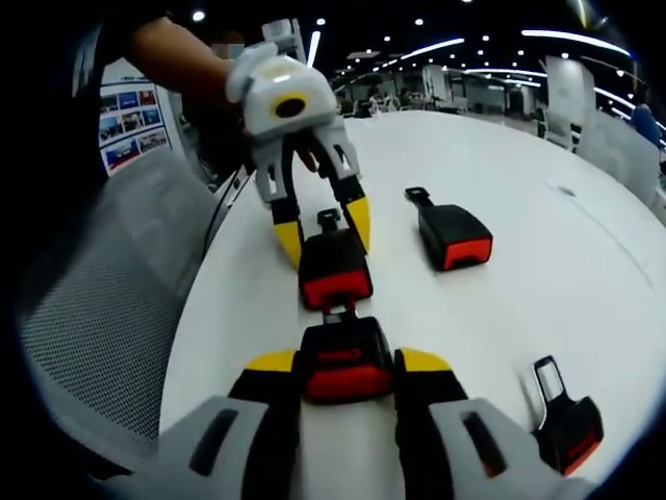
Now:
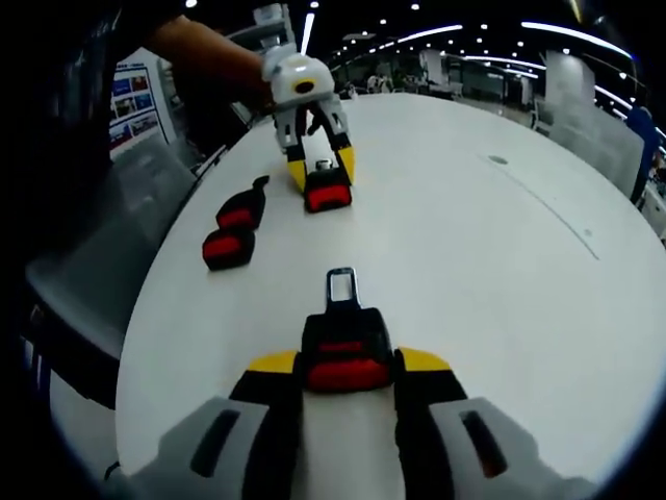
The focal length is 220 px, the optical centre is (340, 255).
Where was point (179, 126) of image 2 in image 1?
[190, 144]
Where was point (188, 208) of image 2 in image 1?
[217, 245]
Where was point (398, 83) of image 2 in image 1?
[404, 101]
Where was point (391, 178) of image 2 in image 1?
[498, 216]
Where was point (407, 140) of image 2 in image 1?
[474, 164]
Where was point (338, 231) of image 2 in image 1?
[489, 297]
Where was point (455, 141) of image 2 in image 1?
[516, 166]
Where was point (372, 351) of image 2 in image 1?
on the gripper
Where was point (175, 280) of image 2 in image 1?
[228, 379]
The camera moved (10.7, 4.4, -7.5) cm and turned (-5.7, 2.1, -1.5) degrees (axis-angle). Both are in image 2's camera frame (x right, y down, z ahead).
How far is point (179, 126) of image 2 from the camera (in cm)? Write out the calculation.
In image 1: (190, 144)
Lens distortion: too large to triangulate
Depth by eye ≈ 155.6 cm
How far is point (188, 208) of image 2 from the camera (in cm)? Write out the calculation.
In image 1: (217, 245)
Lens distortion: too large to triangulate
Depth by eye ≈ 33.4 cm
